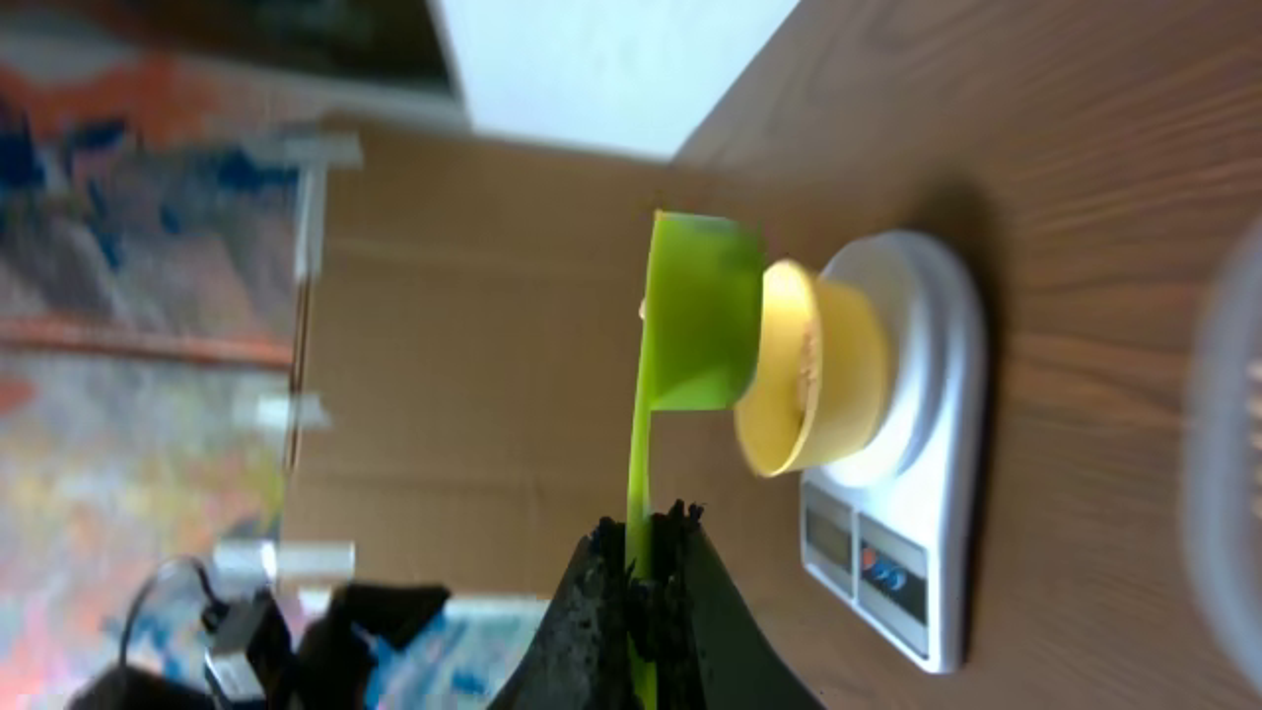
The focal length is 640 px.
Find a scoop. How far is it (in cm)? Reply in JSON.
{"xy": [702, 284], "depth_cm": 12.2}
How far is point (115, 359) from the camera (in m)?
1.054
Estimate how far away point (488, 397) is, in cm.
111.6
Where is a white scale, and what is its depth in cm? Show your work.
Location: (888, 499)
Edge pixels: (877, 629), (910, 232)
Span in pixels = sqrt((910 - 877)^2 + (629 - 232)^2) = 398 px
Physical span ≈ 21.7 cm
Distance = focal length * physical span / span in pixels = 640 * 21.7 / 398 = 34.9 cm
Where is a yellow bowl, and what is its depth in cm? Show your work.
Location: (809, 421)
Edge pixels: (797, 469), (836, 282)
Span in pixels = sqrt((836 - 797)^2 + (469 - 282)^2) = 191 px
Physical span ≈ 10.0 cm
Distance = focal length * physical span / span in pixels = 640 * 10.0 / 191 = 33.5 cm
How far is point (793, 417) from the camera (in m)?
0.397
